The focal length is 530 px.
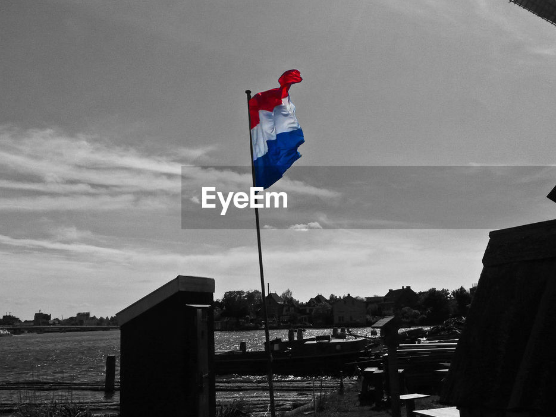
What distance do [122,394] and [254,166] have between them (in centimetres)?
618

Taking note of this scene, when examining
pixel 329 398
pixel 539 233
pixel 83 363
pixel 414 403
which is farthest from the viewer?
pixel 83 363

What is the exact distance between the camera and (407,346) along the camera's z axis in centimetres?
2410

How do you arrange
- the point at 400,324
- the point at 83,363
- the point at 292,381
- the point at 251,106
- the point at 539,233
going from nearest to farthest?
1. the point at 539,233
2. the point at 400,324
3. the point at 251,106
4. the point at 292,381
5. the point at 83,363

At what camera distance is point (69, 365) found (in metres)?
66.6

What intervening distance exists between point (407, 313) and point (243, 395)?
56.1 meters

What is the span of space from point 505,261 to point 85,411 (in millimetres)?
9139

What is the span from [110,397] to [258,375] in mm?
16535

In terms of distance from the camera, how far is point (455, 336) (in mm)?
32233

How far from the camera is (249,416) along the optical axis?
1546 cm

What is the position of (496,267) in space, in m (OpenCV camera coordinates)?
(2.11, 0.57, 5.05)

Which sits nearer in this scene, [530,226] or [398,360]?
[530,226]

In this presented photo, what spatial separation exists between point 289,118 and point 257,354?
34.2 metres

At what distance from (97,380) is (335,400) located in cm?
3113

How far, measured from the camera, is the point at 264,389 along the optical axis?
2851 cm

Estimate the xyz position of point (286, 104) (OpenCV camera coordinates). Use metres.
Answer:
(0.24, -2.78, 14.03)

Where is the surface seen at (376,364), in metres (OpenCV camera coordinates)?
(5.21, 8.21, 27.84)

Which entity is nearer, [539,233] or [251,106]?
[539,233]

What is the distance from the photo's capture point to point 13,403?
90.8 feet

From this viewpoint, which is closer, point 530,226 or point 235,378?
point 530,226

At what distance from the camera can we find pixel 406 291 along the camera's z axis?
902 cm

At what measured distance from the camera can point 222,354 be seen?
45.3 m

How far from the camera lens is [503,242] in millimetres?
5024
